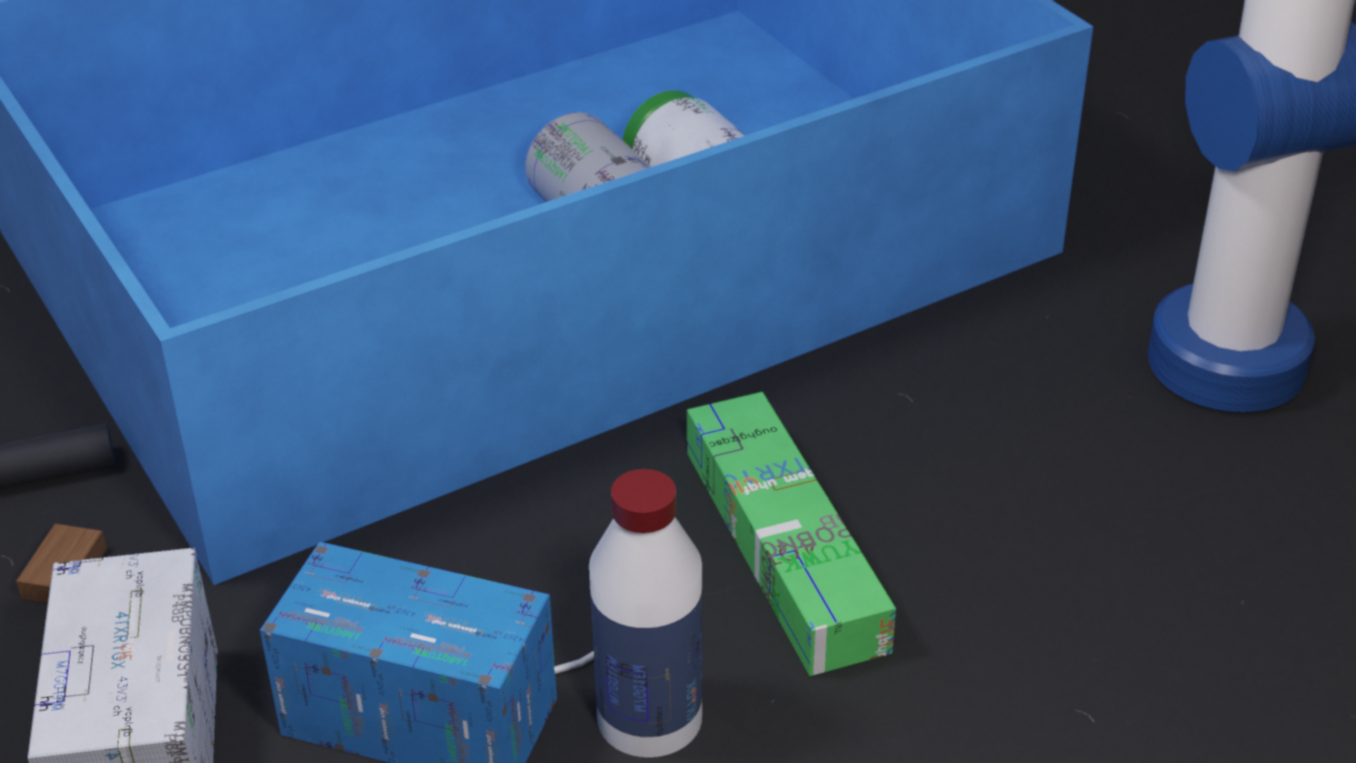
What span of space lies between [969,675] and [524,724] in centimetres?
23.6

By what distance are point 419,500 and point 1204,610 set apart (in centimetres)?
44.2

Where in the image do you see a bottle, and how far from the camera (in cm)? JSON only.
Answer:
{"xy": [647, 621], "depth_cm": 94.4}

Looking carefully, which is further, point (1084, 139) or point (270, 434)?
point (1084, 139)

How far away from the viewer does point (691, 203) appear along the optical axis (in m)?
1.137

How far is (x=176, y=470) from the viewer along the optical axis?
108.3cm

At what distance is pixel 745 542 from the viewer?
1.107 meters

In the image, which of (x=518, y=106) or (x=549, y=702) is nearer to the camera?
(x=549, y=702)

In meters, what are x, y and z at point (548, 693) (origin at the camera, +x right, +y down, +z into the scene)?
(-0.066, 0.159, 1.019)

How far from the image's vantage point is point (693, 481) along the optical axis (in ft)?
3.827

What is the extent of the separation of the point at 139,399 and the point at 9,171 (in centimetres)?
23.0

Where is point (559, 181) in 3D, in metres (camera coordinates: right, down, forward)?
(-0.078, -0.132, 1.324)

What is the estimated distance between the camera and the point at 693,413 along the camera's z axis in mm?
1159

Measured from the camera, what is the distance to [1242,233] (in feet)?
3.779

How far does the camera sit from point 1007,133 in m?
1.248

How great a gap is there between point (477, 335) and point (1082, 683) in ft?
1.229

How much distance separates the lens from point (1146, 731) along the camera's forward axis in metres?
1.016

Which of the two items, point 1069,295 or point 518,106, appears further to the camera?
point 518,106
